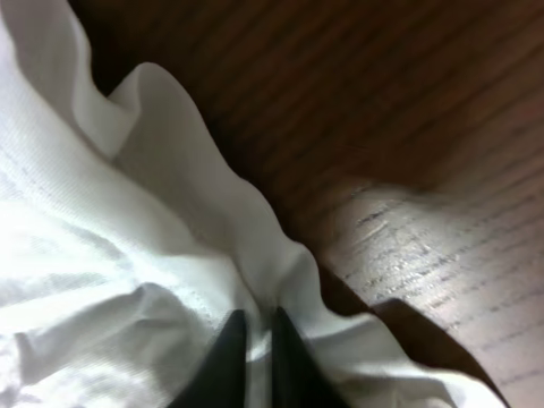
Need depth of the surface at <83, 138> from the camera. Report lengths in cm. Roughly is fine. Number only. 8
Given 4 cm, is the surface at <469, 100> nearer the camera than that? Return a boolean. False
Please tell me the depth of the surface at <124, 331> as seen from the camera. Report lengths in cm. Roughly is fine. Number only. 10
